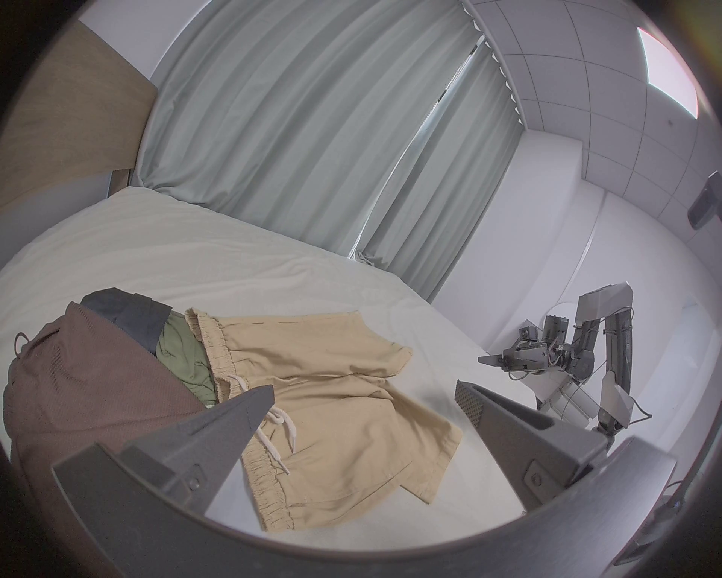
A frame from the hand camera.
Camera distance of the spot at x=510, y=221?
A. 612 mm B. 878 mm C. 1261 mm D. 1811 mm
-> D
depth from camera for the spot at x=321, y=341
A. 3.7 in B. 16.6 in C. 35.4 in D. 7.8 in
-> B
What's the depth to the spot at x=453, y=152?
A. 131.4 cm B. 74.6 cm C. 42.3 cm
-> A
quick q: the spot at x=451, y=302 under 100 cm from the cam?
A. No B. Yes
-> A
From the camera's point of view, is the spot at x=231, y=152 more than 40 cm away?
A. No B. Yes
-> B
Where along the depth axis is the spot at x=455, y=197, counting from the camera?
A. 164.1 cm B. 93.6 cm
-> A
